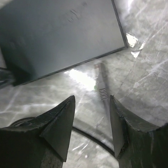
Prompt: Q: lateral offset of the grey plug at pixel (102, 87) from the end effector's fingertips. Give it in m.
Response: The TCP must translate sideways to align with the grey plug at pixel (102, 87), by 0.013 m to the right.

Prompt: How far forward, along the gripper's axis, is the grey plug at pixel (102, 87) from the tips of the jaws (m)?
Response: The approach depth from the fingertips to the grey plug at pixel (102, 87) is about 0.026 m.

